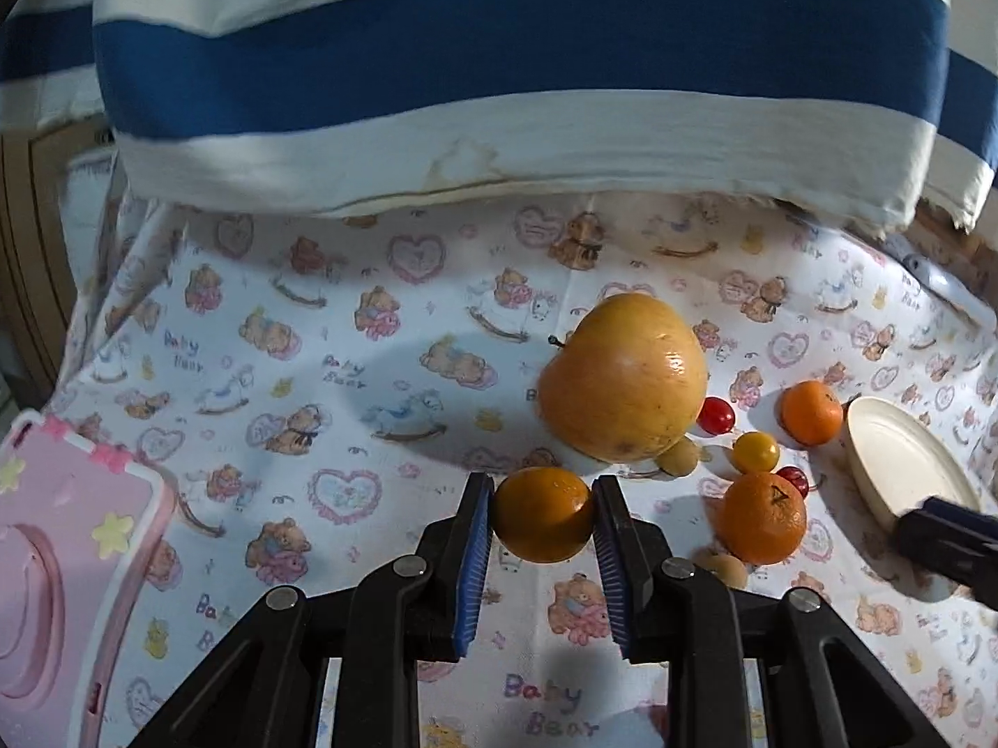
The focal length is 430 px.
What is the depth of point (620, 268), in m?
0.25
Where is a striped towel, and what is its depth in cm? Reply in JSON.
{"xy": [297, 59], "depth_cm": 12.3}
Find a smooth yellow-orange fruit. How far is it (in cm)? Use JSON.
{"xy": [623, 392], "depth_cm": 17.7}
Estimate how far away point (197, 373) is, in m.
0.23
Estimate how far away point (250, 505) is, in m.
0.16
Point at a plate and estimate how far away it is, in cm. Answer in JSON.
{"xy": [897, 465], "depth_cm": 26.9}
